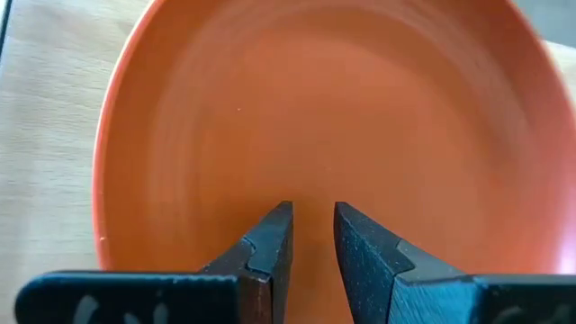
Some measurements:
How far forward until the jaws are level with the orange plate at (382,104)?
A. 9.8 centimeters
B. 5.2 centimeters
B. 5.2 centimeters
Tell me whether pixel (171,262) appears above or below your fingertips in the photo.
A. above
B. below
B. below
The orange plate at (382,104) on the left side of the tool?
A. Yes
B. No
B. No
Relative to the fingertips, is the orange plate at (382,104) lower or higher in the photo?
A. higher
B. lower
A. higher
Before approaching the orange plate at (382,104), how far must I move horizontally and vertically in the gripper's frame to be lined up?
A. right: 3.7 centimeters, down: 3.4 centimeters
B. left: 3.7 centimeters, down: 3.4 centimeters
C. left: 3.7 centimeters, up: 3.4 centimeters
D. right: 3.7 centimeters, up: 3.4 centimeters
D. right: 3.7 centimeters, up: 3.4 centimeters
